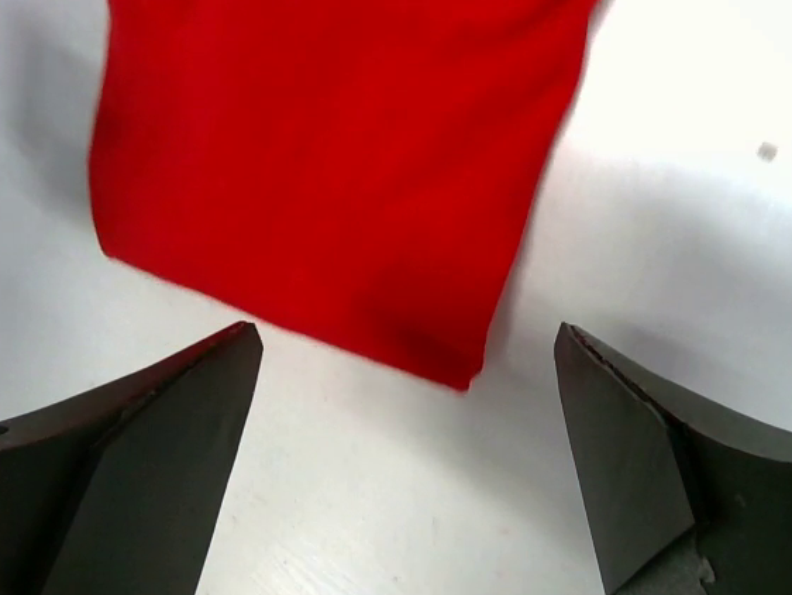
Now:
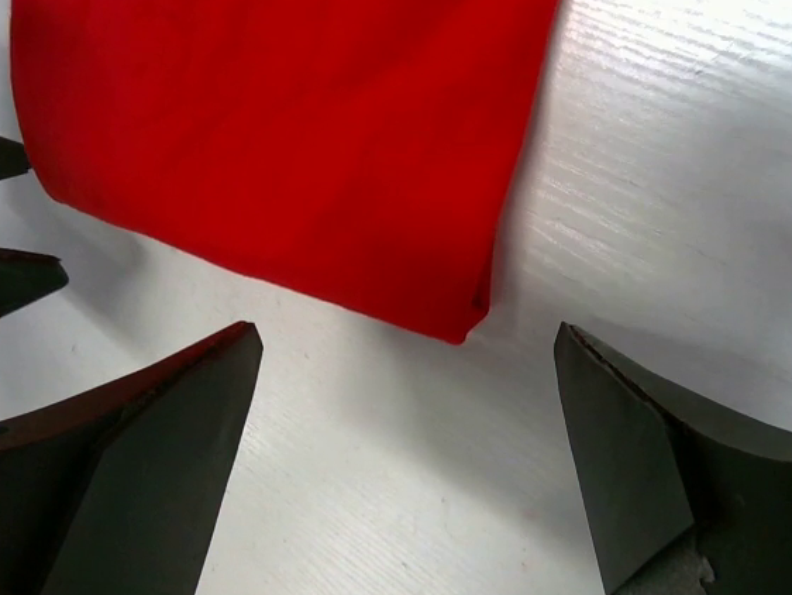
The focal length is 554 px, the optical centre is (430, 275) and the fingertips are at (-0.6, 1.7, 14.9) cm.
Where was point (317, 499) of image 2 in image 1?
[321, 523]
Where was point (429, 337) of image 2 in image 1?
[438, 383]
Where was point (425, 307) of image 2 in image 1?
[440, 358]
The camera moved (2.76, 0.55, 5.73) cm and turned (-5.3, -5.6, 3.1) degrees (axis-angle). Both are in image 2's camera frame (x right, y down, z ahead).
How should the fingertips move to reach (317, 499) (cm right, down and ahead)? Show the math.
Match in image 1: (321, 523)
Lens distortion: small
With the camera's turn undone = (321, 523) rotated by (5.3, 5.6, -3.1) degrees = (391, 465)
Parallax in x = 391 − 317 = 74 px
Pixels from centre = 391 − 430 = -39 px
Depth = (focal length × move right − pixels from centre × move ahead) ÷ parallax = (554 × 2.76 − (-39) × 5.73) ÷ 74 = (1529.04 − (-223.47)) ÷ 74 = 1752.51 ÷ 74 = 23.7 cm
Right of the camera ≈ -4.8 cm
Down from the camera ≈ 9.7 cm
Offset = (right, down, depth) − fingertips = (-4.8, 9.7, 23.7) − (-0.6, 1.7, 14.9) = (-4.2, 8.0, 8.8) cm
Would closing now pinch that exact spot? no
